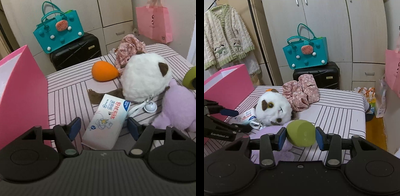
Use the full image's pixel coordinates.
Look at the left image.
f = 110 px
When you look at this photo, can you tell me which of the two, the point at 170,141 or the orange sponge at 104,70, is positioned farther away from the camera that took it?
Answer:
the orange sponge at 104,70
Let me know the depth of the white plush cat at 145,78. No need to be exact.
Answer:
~5 inches
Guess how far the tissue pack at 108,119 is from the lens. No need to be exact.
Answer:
~6 inches
